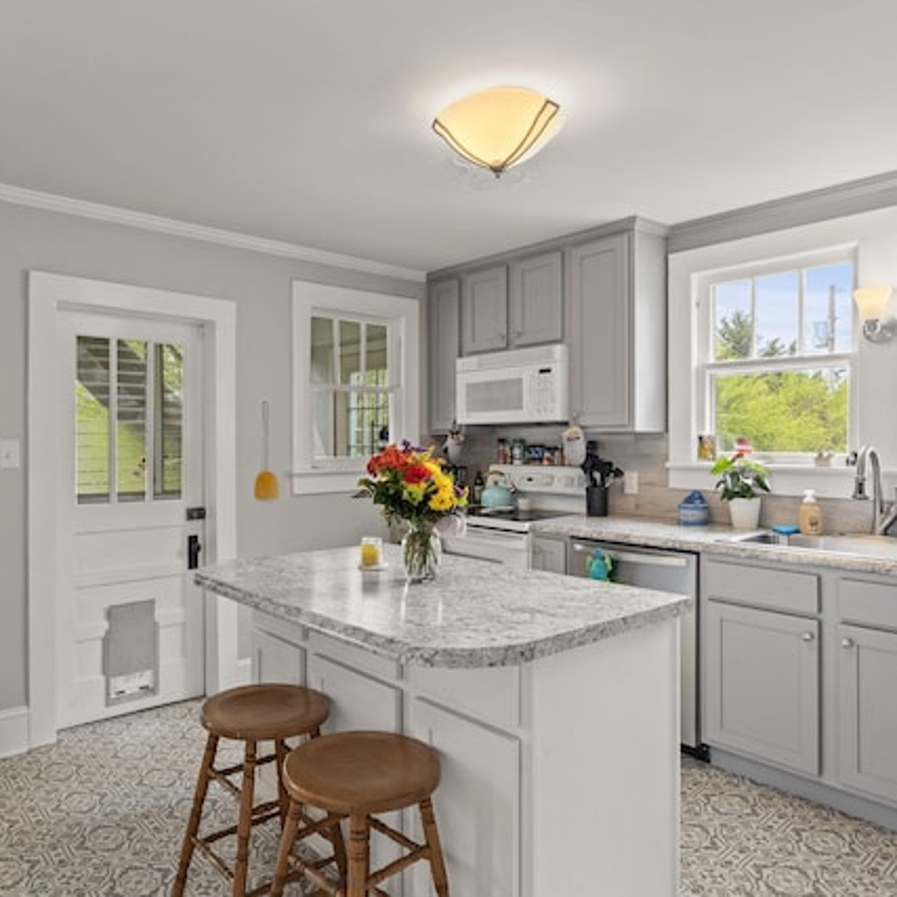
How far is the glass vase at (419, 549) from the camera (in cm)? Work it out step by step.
Opposite edges: (418, 523), (418, 582)
Actual size ≈ 17.6 cm
Size in pixels = 582 − 523 = 59 px
Focal length ≈ 760 px
Distance = focal length × actual size / size in pixels = 760 × 17.6 / 59 = 226.7 cm
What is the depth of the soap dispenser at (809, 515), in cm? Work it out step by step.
Opposite edges: (810, 489), (810, 535)
Actual size ≈ 20.3 cm
Size in pixels = 535 − 489 = 46 px
Distance = focal length × actual size / size in pixels = 760 × 20.3 / 46 = 335.4 cm
